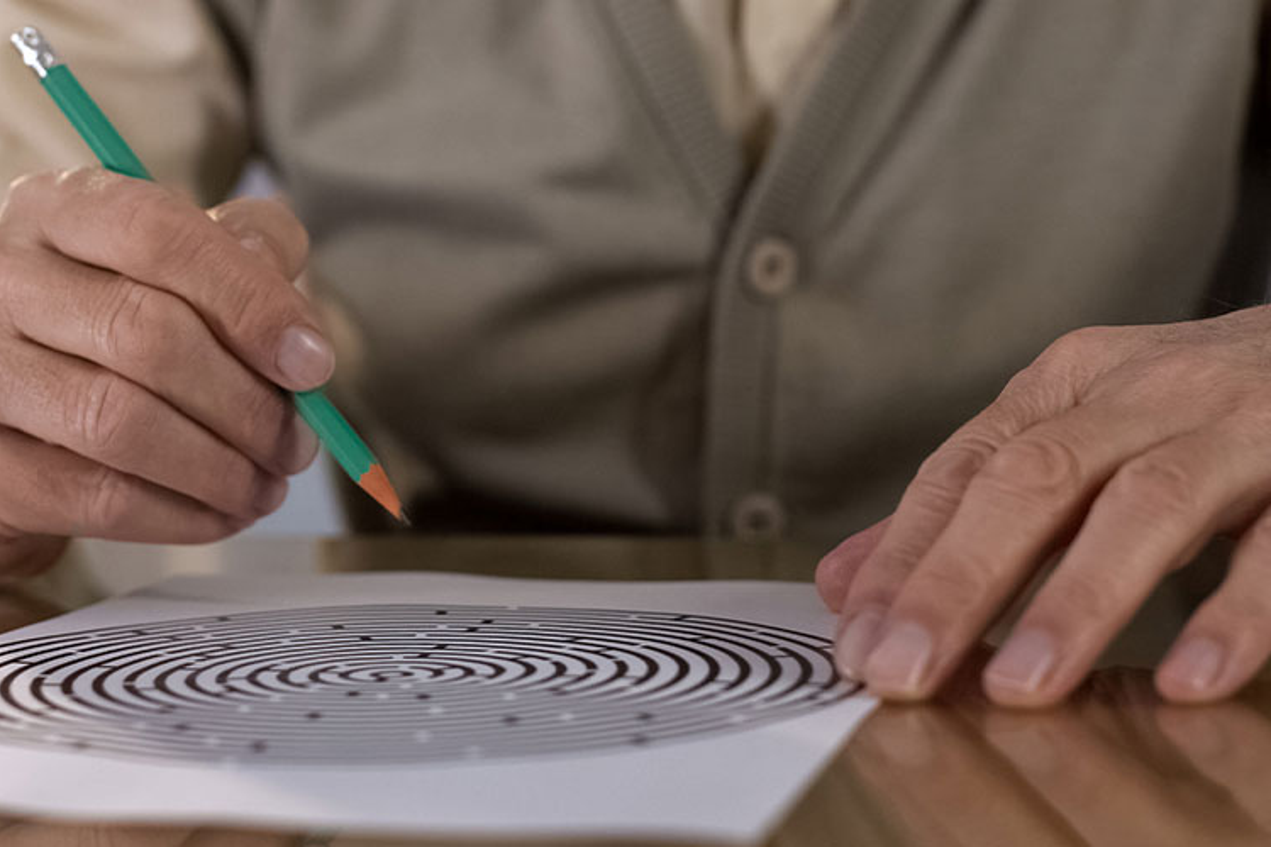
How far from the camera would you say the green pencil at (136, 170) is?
50.6 centimetres

